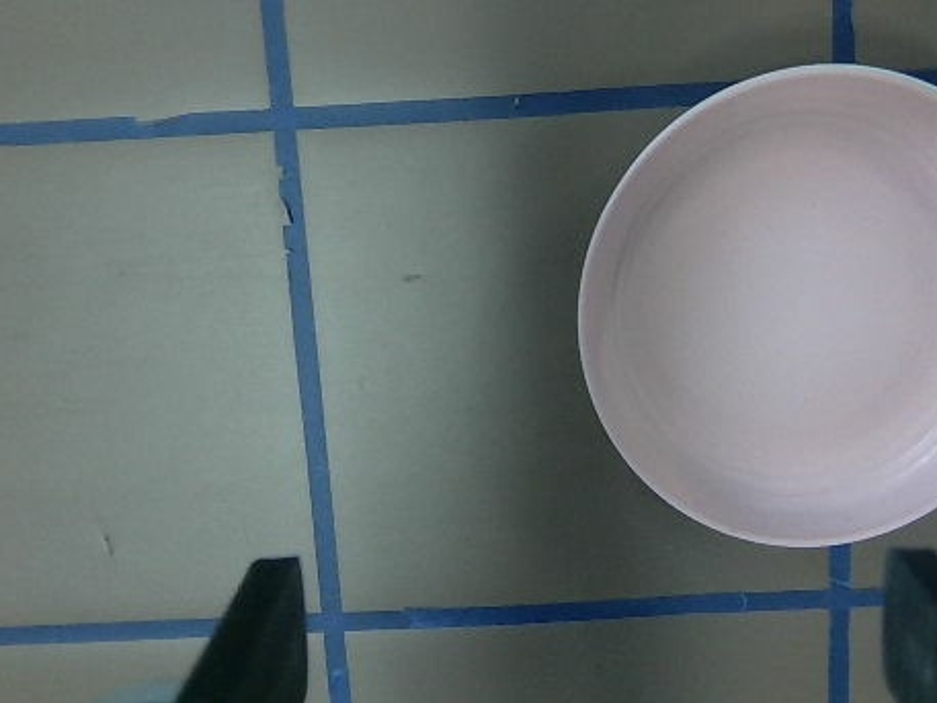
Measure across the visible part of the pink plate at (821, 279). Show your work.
True span ~ 20.8 cm
Opposite edges: (730, 533), (894, 72)
Span in the image = sqrt((894 - 730)**2 + (533 - 72)**2) = 489 px
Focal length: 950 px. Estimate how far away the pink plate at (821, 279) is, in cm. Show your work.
Depth = focal length * true span / span in the image = 950 * 20.8 / 489 = 40.4 cm
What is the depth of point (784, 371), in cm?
43.1
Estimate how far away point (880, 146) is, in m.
0.406
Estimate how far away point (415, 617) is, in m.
0.458
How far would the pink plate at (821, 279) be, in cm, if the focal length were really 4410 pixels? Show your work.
Depth = focal length * true span / span in the image = 4410 * 20.8 / 489 = 187.6 cm
